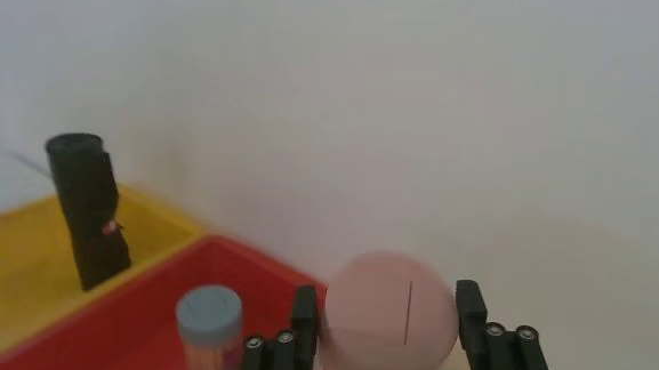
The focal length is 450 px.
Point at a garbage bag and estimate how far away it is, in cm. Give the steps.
Location: (87, 204)
Endpoints: (62, 215), (118, 201)
Apparent size = sqrt((118 - 62)^2 + (215 - 201)^2) = 58 px
True size ≈ 5.1 cm
Depth = focal length * true size / apparent size = 450 * 5.1 / 58 = 39.6 cm
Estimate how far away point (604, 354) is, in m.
0.324
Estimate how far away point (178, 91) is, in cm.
44.5
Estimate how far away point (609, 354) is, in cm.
32.2
